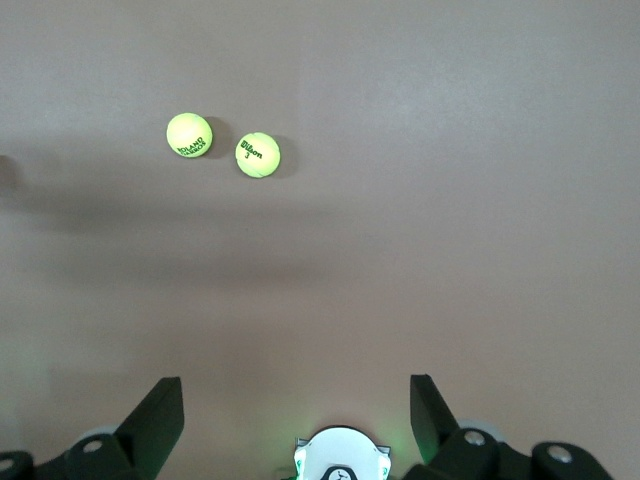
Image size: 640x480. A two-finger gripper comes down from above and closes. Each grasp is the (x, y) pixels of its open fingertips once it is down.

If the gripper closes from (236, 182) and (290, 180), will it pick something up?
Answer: No

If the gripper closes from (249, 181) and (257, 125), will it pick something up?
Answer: Yes

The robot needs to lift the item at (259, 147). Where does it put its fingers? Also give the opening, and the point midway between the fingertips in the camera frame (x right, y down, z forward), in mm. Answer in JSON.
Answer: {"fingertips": [[256, 127], [263, 183]], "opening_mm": 87, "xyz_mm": [-98, -136, 613]}

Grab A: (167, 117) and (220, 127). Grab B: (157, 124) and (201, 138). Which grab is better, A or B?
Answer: A

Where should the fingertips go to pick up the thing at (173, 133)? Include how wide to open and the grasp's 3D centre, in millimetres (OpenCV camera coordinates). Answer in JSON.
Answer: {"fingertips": [[192, 107], [192, 162]], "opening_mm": 85, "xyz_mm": [-206, -169, 612]}

